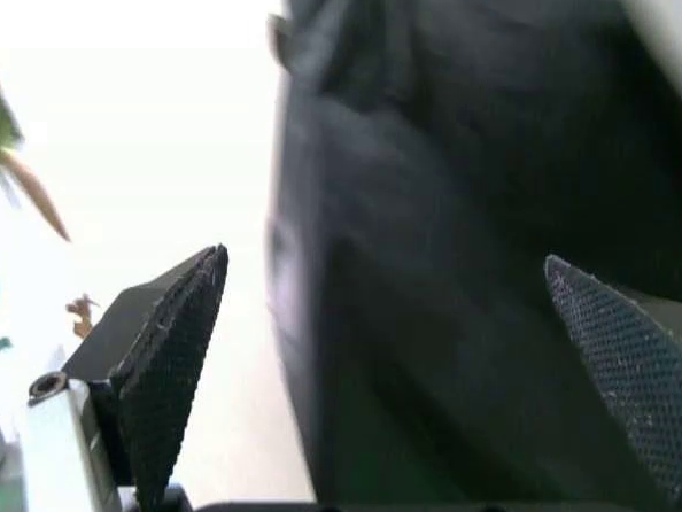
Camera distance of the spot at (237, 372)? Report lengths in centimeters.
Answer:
47.6 centimetres.
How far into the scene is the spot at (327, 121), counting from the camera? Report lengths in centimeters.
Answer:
28.3 centimetres.
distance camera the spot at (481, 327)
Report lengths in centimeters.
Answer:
25.1 centimetres.
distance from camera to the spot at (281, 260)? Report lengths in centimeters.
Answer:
31.4 centimetres.
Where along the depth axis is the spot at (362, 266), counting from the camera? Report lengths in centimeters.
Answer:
28.3 centimetres.
